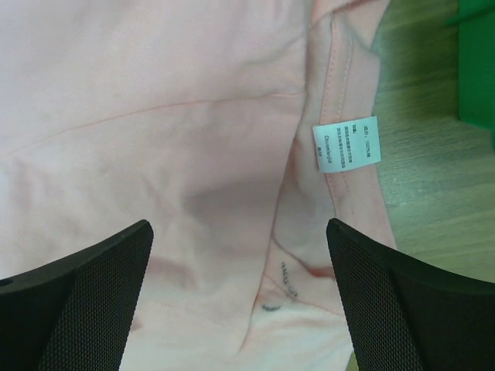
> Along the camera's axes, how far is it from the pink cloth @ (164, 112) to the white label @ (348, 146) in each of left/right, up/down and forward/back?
9.9 centimetres right, 2.0 centimetres down and 1.0 centimetres back
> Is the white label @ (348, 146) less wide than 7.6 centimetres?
yep
